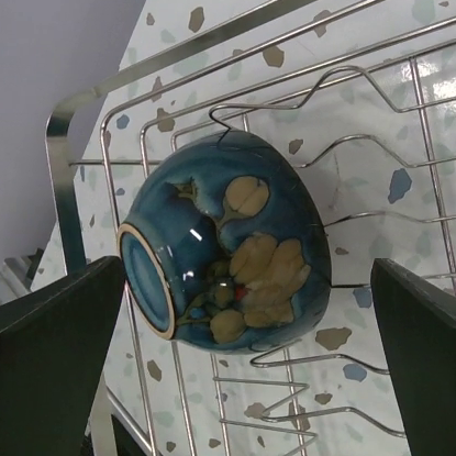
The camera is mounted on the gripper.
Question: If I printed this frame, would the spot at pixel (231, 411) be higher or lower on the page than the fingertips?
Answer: Lower

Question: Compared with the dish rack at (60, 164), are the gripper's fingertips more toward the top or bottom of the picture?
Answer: Bottom

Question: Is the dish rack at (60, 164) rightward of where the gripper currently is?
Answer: Nope

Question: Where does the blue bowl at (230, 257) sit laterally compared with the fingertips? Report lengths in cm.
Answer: 0.8 to the left

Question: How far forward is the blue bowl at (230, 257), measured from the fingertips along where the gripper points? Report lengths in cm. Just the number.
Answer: 2.2

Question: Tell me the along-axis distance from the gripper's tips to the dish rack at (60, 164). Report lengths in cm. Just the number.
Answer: 9.8

